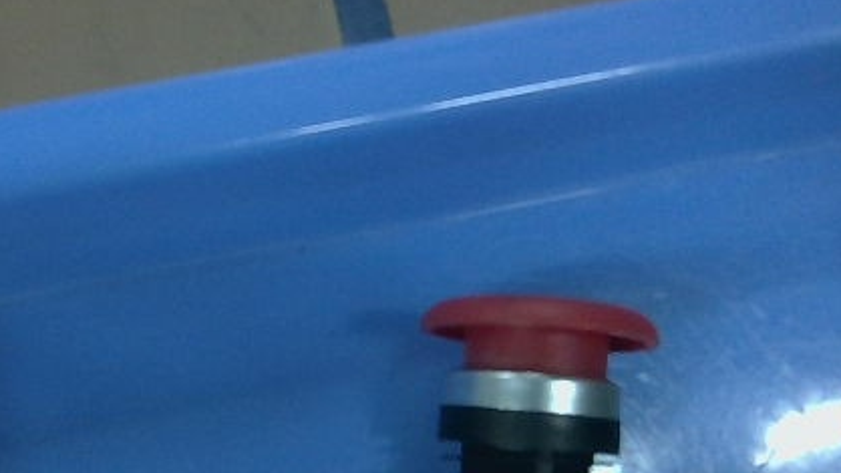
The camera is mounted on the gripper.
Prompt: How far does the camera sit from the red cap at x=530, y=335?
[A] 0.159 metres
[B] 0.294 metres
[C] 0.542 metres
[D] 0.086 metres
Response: A

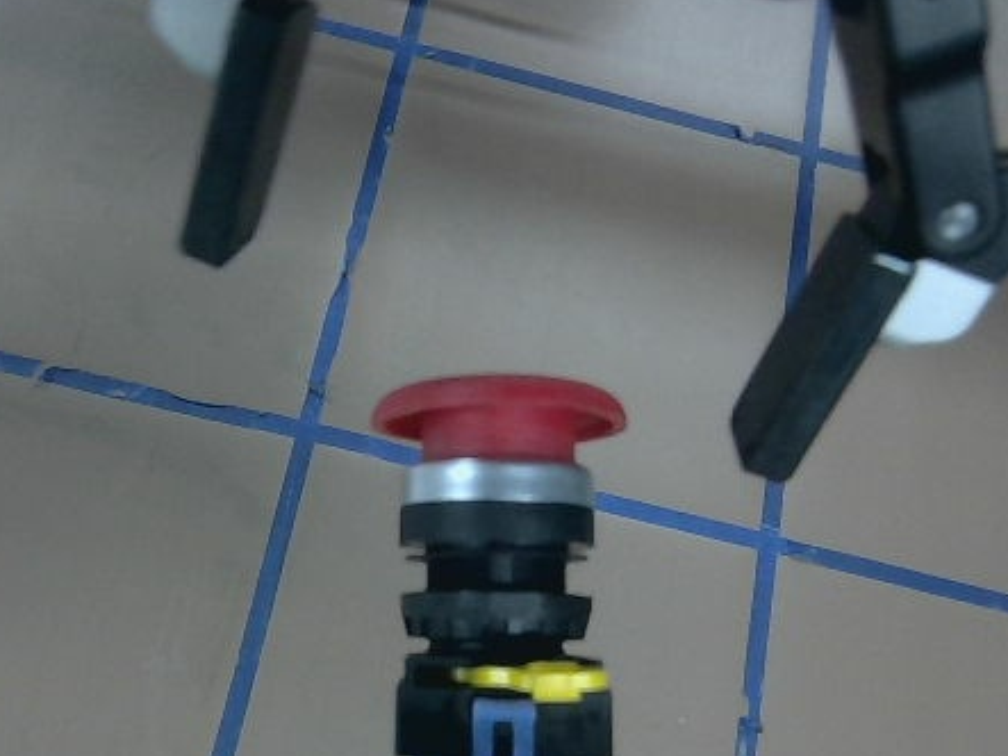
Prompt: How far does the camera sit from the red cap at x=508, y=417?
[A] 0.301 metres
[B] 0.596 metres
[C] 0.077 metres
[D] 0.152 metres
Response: D

